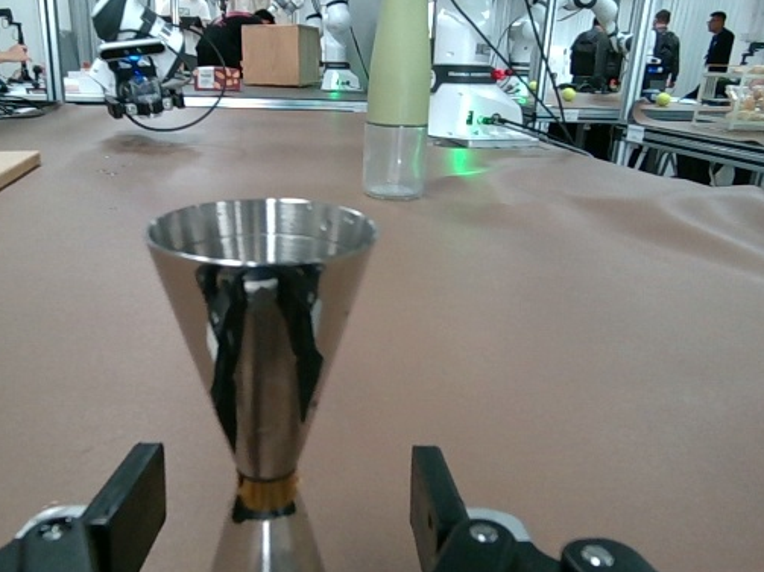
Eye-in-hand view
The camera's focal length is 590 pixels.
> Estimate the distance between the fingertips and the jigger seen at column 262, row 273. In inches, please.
Around 3.4 in to the jigger seen at column 262, row 273.
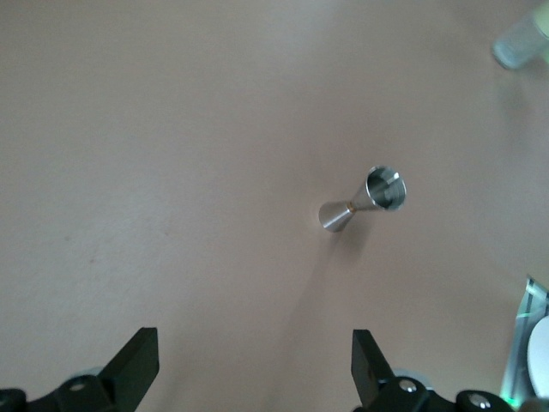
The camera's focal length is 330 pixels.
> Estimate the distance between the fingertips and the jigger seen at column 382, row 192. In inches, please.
Around 9.8 in to the jigger seen at column 382, row 192.
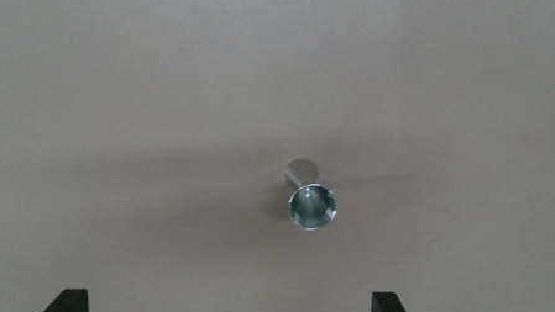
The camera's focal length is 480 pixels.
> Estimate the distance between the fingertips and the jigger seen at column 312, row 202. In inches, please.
Around 15.4 in to the jigger seen at column 312, row 202.
